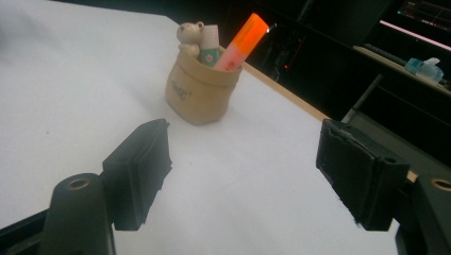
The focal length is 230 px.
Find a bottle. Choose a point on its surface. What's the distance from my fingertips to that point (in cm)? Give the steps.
Where the fingertips would meet: pixel (243, 140), depth ≈ 11.2 cm
Bottle: pixel (254, 29), depth ≈ 24.8 cm
Ahead = object depth − fingertip depth = 24.8 − 11.2 = 13.6 cm
Right of the fingertips ≈ 2.3 cm
Down from the fingertips ≈ -11.2 cm
Distance = √(ahead² + right² + down²) = √(13.6² + 2.3² + (-11.2)²) = 17.8 cm
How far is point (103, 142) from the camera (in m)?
0.214
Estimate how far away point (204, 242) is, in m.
0.170
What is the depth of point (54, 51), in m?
0.310
